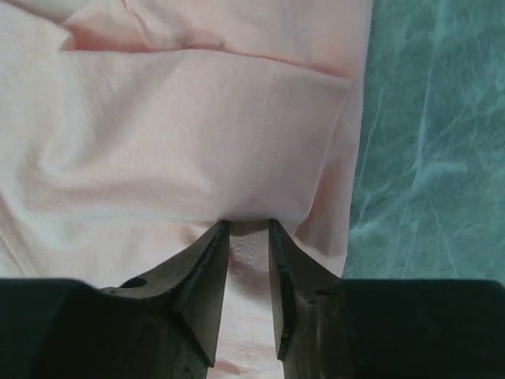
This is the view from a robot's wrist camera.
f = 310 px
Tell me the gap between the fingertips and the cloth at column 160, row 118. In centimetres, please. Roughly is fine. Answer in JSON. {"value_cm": 6}
